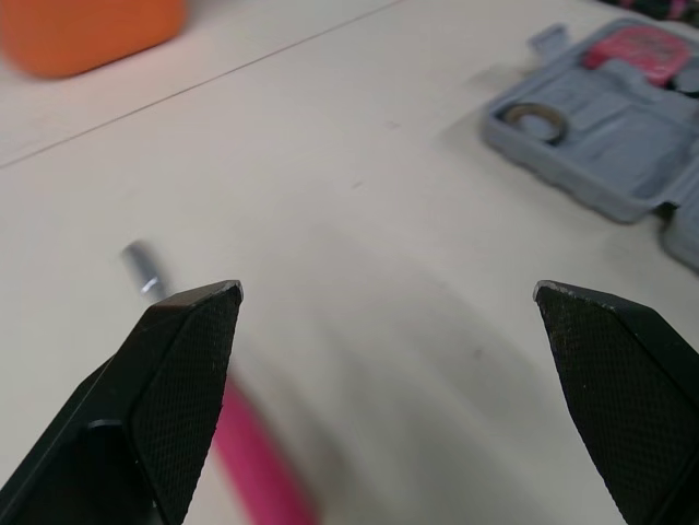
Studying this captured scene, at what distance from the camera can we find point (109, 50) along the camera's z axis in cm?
36.1

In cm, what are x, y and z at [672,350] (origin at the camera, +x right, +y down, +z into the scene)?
(4.9, 1.4, 6.5)

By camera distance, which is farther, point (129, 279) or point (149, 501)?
point (129, 279)

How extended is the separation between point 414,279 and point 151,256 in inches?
5.78

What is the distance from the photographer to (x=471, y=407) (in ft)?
0.588

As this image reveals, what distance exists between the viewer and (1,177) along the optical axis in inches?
11.36

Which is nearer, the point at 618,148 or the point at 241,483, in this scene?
the point at 241,483

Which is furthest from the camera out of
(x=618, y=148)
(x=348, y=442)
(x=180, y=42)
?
(x=180, y=42)

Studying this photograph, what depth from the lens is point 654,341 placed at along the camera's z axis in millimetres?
67

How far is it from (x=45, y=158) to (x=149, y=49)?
0.151 m

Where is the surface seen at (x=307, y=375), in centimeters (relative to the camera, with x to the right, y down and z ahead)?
(-2.0, 5.2, 19.6)

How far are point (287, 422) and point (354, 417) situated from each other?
29 millimetres

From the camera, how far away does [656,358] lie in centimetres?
6.4

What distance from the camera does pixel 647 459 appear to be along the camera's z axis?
2.52 inches

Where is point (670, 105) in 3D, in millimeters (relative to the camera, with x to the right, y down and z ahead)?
(233, -114, 309)

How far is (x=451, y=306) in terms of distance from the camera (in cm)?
21.8

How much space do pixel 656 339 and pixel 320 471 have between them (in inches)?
5.51

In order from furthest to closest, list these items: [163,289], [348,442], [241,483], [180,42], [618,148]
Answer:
1. [180,42]
2. [618,148]
3. [163,289]
4. [348,442]
5. [241,483]

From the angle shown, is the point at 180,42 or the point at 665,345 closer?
the point at 665,345

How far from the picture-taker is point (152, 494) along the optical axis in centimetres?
6.1

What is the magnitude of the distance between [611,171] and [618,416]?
0.243m

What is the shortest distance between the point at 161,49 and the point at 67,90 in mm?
89

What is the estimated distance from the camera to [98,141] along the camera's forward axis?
314 mm
